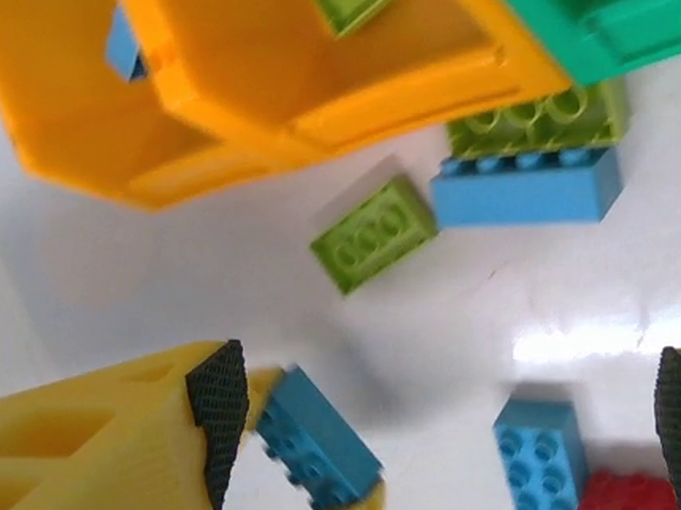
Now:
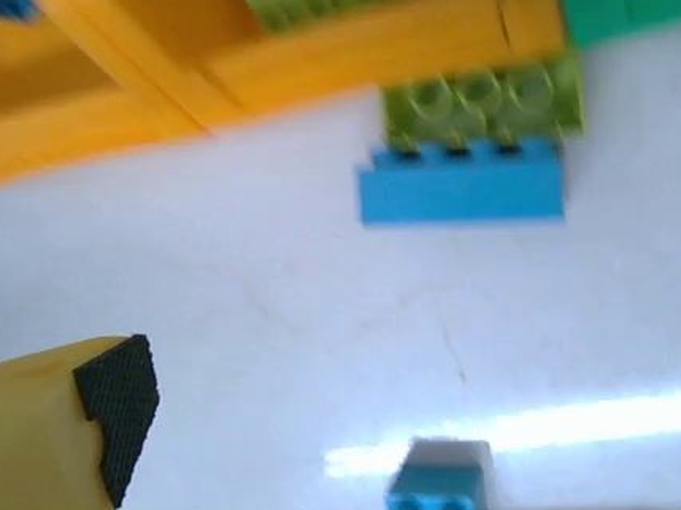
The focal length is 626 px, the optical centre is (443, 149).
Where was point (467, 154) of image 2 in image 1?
[516, 166]
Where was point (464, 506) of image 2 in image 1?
[554, 437]
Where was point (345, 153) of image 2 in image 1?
[430, 154]
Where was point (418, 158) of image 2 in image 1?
[476, 170]
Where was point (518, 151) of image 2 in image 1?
[559, 161]
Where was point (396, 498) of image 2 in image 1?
[500, 427]
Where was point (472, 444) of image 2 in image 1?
[567, 383]
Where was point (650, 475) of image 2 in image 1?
out of view
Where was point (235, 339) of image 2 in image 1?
[371, 300]
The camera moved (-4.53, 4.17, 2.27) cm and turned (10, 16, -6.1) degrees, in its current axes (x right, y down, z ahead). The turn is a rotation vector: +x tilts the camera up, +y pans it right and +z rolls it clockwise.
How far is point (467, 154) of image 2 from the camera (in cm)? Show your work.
Same point in image 1: (516, 166)
Lens distortion: small
Corrected for the turn = (516, 166) rotated by (-10, -16, 6.1) degrees = (331, 276)
Disparity in x = 331 - 467 = -136 px
Pixels from centre = 331 - 443 = -112 px
Depth = (focal length × move right - pixels from centre × move ahead) / disparity = (626 × (-4.53) - (-112) × 2.27) / (-136) = (-2835.78 - (-254.24)) / (-136) = -2581.54 / (-136) = 19.0 cm
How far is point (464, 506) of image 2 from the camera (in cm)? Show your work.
Same point in image 1: (554, 437)
Lens distortion: small
Corrected for the turn = (554, 437) rotated by (-10, -16, 6.1) degrees = (339, 583)
Disparity in x = 339 - 464 = -125 px
Pixels from centre = 339 - 443 = -104 px
Depth = (focal length × move right - pixels from centre × move ahead) / disparity = (626 × (-4.53) - (-104) × 2.27) / (-125) = (-2835.78 - (-236.08)) / (-125) = -2599.7 / (-125) = 20.8 cm
